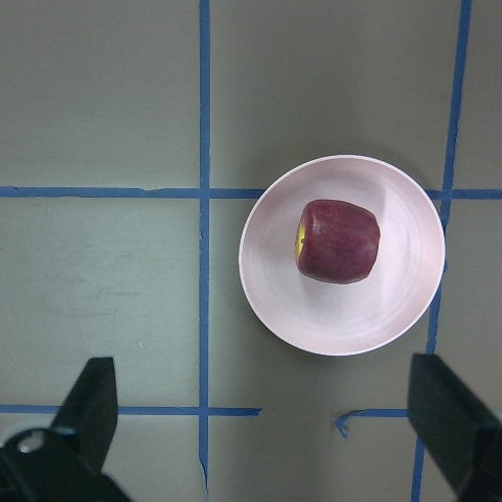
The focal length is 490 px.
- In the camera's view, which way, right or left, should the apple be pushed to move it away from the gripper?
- right
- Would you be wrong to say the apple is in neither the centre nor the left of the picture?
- no
